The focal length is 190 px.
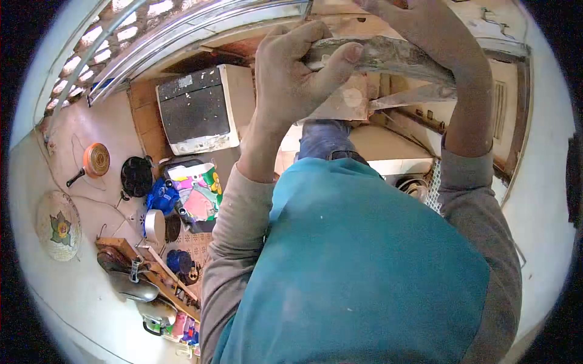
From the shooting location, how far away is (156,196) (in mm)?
1048

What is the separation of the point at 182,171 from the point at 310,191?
1215 mm

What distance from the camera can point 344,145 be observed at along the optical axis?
519 mm

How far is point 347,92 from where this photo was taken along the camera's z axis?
561 millimetres

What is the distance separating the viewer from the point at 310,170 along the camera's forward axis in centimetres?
36.3

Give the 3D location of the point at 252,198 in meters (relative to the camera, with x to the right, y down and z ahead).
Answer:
(-0.054, 0.023, 0.229)

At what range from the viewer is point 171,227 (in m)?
1.20

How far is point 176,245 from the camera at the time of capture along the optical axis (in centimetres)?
124.8

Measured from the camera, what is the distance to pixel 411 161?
1247mm

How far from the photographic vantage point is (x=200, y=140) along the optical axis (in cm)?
110.9

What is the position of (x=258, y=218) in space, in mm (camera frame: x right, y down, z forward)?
(-49, 50, 239)

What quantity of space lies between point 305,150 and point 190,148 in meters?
0.96

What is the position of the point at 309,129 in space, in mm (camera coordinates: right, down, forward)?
(46, -176, 628)

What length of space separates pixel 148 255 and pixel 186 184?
60.1 cm

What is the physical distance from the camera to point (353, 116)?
2.015 feet
